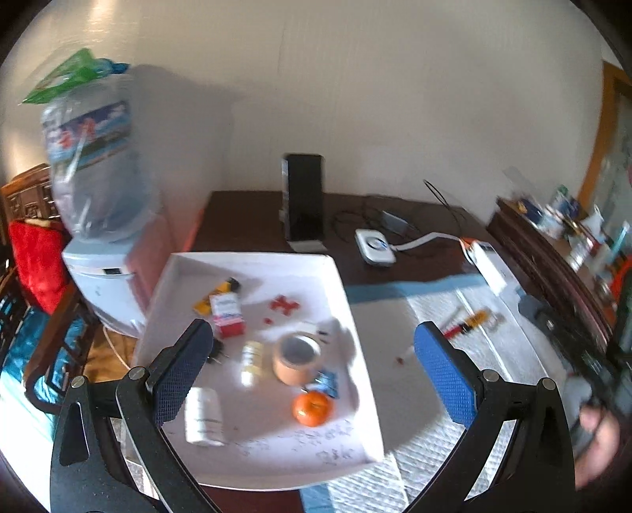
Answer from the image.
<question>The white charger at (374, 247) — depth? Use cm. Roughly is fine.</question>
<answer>The camera is 46cm from the white charger at (374, 247).</answer>
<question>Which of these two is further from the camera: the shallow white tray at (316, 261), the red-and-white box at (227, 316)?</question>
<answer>The more distant is the shallow white tray.</answer>
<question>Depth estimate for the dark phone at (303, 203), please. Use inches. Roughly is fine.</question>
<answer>It's 17in away.</answer>
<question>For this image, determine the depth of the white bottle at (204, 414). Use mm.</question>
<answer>About 176mm.</answer>
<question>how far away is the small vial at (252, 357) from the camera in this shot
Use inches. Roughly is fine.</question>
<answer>The small vial at (252, 357) sits about 10in away.</answer>
